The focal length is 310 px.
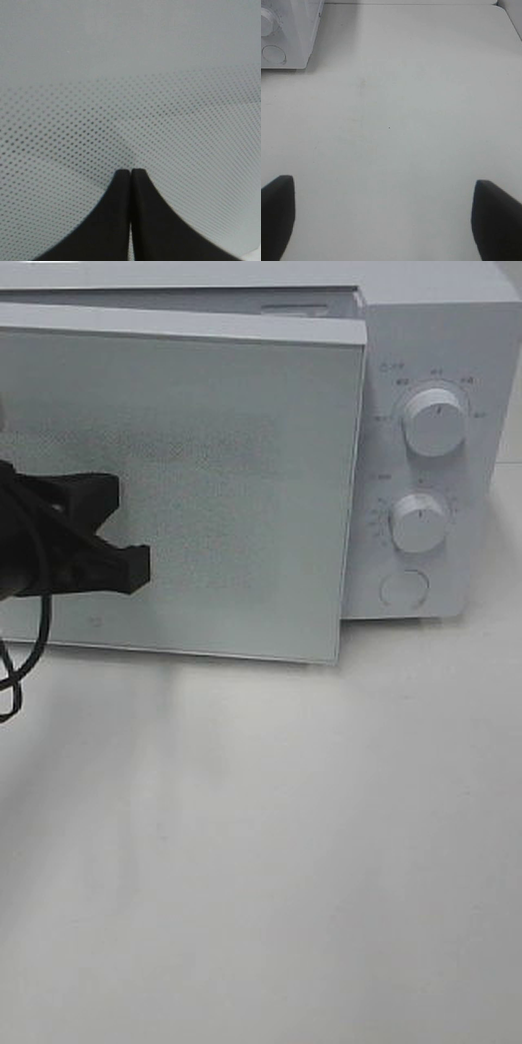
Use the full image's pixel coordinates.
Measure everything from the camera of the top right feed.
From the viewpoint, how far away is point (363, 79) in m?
0.508

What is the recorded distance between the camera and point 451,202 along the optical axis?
1.213ft

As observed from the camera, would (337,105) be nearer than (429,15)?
Yes

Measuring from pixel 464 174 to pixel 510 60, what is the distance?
0.263 m

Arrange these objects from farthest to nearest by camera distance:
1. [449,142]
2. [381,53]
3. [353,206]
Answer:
[381,53], [449,142], [353,206]

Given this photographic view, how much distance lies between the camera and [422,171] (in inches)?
15.60

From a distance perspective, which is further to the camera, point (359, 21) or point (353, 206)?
point (359, 21)

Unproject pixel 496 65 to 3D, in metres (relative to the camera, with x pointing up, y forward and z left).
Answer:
(0.114, 0.539, -0.184)

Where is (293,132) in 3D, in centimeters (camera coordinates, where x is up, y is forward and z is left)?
(-0.3, 43.3, 13.8)

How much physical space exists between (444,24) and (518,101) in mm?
235

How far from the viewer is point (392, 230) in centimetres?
34.7

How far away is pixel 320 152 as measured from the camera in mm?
412

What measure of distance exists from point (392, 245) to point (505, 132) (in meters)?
0.224

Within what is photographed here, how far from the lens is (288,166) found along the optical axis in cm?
39.8

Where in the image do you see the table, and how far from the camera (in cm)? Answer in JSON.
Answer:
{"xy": [393, 105], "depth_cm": 47.0}

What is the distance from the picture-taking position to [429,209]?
1.192 ft

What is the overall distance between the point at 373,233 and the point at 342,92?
0.763 ft

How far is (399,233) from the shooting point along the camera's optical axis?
0.345 m
